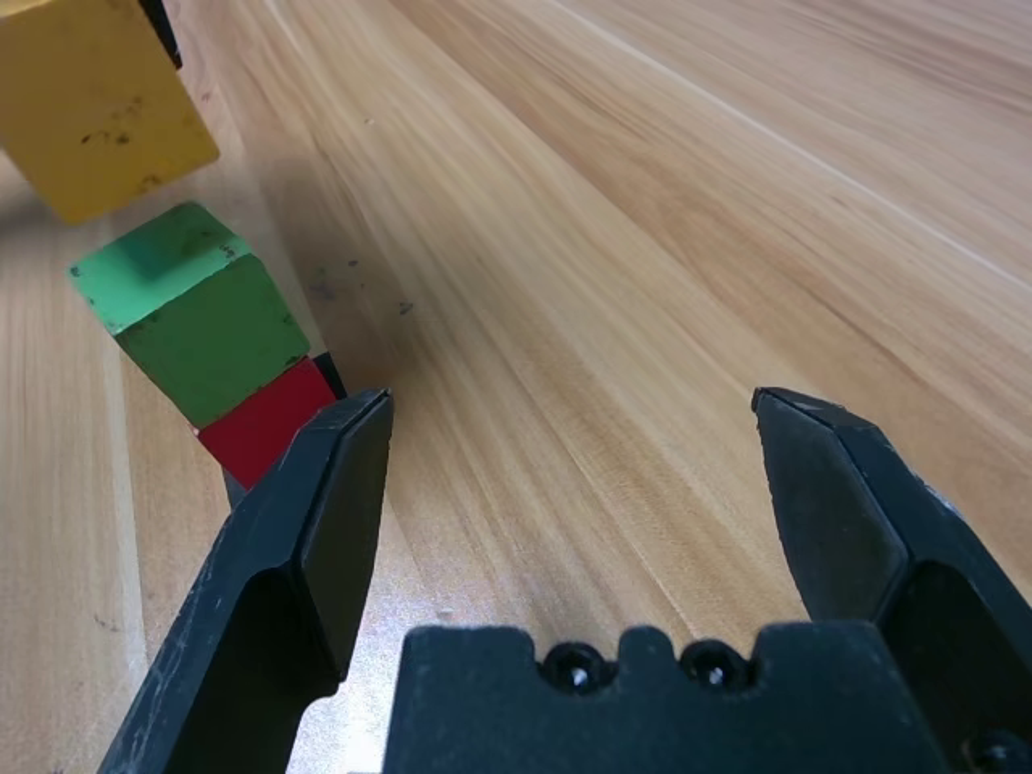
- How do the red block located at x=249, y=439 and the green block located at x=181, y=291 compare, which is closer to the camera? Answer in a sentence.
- Between the red block located at x=249, y=439 and the green block located at x=181, y=291, the lens is nearest to the green block.
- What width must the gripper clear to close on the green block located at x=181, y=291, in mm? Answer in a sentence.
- Width-wise, the green block located at x=181, y=291 comes in at 39mm.
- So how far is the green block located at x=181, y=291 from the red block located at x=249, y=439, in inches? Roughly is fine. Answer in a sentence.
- The actual distance between the green block located at x=181, y=291 and the red block located at x=249, y=439 is close to 2in.
